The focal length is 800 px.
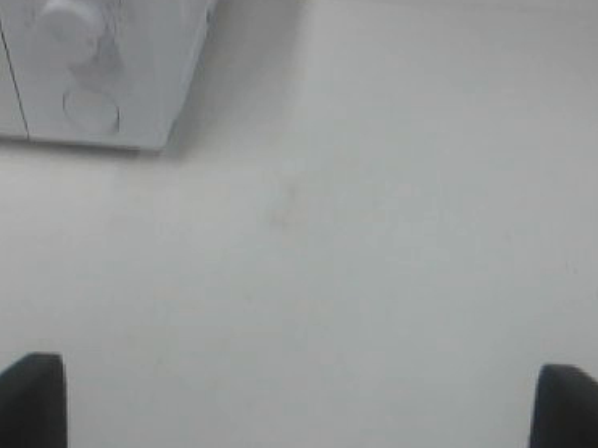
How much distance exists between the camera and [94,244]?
496 millimetres

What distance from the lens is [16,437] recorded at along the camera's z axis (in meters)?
0.097

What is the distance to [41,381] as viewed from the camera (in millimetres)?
104

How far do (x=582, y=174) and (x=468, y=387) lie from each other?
0.661 feet

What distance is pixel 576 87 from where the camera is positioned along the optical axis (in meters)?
0.622

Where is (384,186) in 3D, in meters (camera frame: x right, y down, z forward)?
(0.057, -0.025, 0.538)

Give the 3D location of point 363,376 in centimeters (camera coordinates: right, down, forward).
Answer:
(3.4, 8.1, 43.2)

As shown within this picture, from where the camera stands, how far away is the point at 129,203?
523mm

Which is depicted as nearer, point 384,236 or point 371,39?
point 384,236

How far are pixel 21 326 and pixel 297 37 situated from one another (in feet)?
1.103

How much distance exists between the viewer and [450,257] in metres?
0.494

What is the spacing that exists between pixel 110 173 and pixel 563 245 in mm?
299

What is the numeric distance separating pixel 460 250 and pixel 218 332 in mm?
159

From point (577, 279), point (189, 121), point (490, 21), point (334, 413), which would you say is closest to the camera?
point (334, 413)

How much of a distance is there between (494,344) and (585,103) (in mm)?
250

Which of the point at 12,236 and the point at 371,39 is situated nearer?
the point at 12,236

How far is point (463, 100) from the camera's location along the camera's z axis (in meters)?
0.608

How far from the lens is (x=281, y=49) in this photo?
0.652m

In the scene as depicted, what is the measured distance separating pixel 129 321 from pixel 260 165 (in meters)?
0.152

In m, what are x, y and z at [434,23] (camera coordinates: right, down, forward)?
(0.116, -0.172, 0.685)

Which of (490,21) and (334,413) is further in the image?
(490,21)

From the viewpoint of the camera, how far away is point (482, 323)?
0.458m

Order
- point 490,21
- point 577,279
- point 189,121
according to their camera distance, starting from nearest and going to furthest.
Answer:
point 577,279
point 189,121
point 490,21
